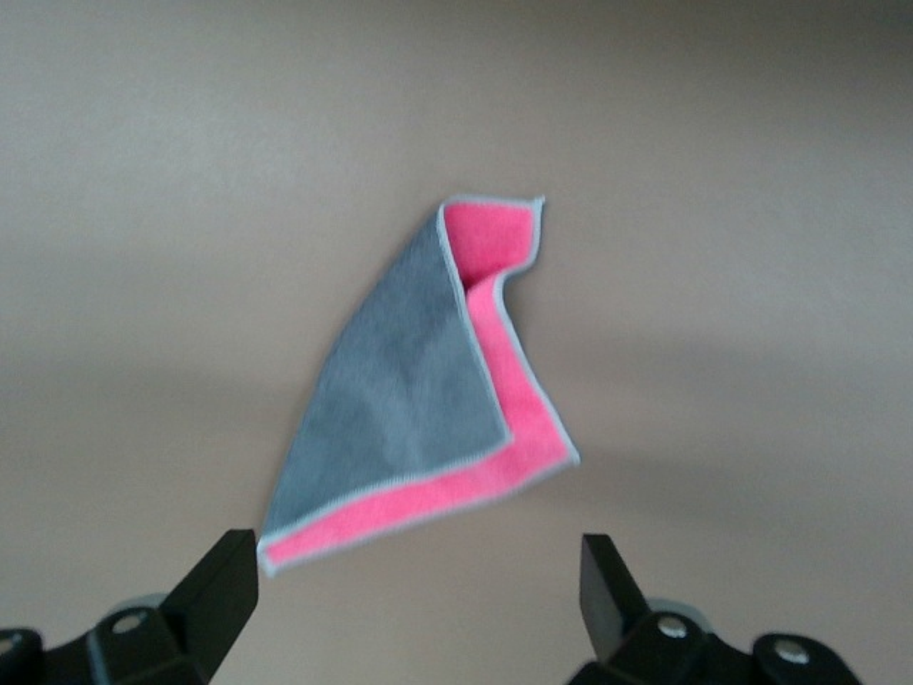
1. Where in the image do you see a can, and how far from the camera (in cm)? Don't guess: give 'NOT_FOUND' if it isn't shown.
NOT_FOUND
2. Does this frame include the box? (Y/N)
N
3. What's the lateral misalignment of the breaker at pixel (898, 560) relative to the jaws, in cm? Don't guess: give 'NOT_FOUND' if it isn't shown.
NOT_FOUND
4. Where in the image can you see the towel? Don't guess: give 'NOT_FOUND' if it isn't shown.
(414, 393)
